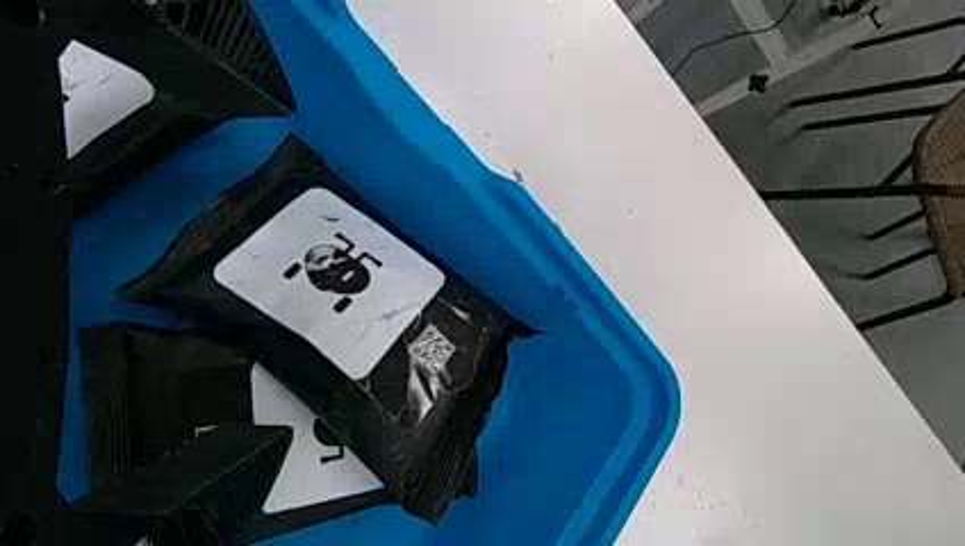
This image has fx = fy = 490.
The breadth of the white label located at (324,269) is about 6 cm.
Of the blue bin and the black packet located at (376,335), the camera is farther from the blue bin.
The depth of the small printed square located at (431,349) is 18 cm.
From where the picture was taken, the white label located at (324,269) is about 18 cm away.
